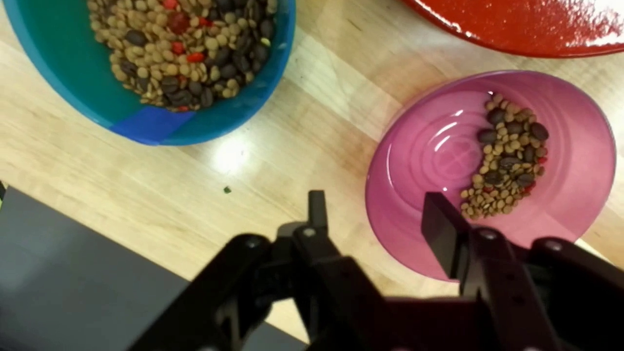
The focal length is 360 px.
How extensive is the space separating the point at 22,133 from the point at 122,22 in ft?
0.39

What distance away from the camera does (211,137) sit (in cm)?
17.0

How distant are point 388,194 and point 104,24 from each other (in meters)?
0.18

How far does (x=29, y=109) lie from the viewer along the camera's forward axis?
0.23 metres

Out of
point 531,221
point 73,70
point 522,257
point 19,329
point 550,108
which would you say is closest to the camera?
point 522,257

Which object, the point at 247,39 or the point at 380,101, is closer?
the point at 247,39

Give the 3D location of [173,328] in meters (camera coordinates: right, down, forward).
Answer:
(-0.031, 0.035, 0.081)

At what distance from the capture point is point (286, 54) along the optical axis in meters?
0.15

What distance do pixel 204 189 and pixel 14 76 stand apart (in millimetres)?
130

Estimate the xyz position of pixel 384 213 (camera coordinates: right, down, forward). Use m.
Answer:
(0.044, 0.024, 0.221)

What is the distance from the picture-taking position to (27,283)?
163.6cm

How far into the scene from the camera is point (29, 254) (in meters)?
1.56

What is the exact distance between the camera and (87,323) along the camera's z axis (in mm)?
1726

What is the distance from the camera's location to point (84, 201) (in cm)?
25.3

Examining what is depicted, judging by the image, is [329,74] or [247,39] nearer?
[247,39]

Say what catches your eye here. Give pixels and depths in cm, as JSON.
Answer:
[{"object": "pink bowl", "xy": [415, 160], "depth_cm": 22.3}, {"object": "blue-green bowl", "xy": [58, 58], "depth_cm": 16.4}]

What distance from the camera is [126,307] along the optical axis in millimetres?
1668

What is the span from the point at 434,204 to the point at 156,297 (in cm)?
174.1
